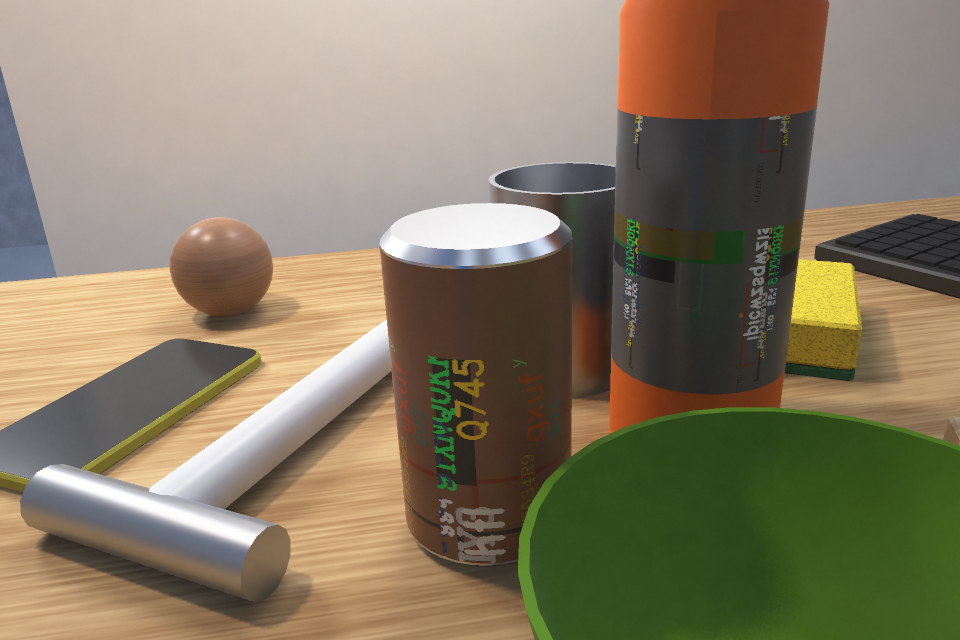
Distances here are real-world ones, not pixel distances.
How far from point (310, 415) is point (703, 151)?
20.8 cm

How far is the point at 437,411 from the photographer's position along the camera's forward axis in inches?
10.09

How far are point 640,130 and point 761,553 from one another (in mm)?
158

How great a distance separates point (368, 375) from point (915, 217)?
0.48 m

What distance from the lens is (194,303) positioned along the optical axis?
1.650 feet

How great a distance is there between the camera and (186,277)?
0.49 meters

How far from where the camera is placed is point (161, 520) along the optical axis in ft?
0.90

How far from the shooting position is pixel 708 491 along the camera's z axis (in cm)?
26.7

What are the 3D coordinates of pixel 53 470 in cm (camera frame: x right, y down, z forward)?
(-17.1, 6.0, 30.6)

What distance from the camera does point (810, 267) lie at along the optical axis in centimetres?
47.4

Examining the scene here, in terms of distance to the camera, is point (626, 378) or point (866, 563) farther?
point (626, 378)

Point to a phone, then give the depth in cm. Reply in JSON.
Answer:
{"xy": [121, 409], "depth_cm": 39.0}

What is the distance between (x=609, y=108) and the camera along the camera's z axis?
79.6cm

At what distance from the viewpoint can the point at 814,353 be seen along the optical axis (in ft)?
1.32

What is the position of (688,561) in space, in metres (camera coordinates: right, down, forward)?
(0.070, 0.082, 0.259)

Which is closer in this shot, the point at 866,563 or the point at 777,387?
the point at 866,563

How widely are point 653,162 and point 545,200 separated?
0.259 feet

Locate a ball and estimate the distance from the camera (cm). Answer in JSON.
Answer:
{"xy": [221, 266], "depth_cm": 48.9}

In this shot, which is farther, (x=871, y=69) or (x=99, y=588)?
(x=871, y=69)
